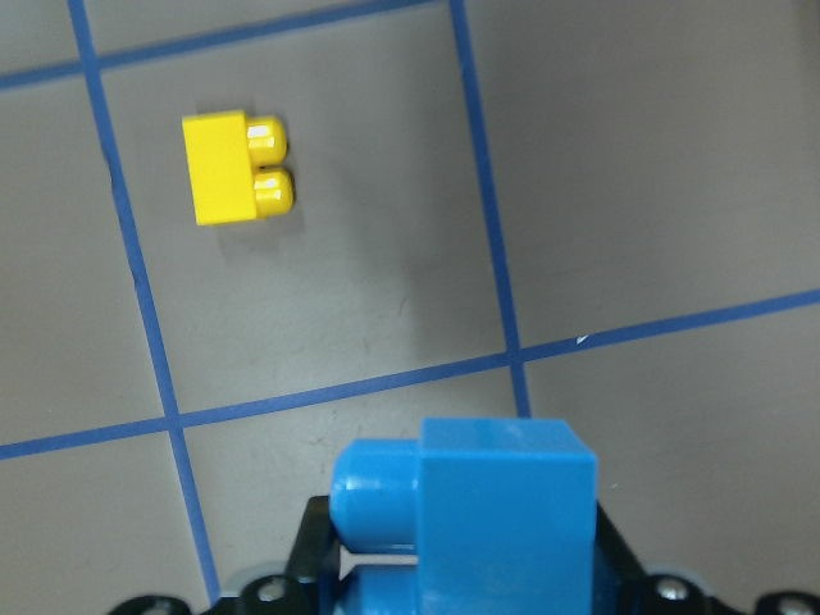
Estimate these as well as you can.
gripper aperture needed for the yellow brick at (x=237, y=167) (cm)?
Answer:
6.0
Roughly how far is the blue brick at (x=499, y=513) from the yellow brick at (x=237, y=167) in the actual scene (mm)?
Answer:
307
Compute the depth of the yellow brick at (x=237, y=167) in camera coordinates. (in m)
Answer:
0.371
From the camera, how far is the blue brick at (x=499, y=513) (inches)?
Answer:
4.9
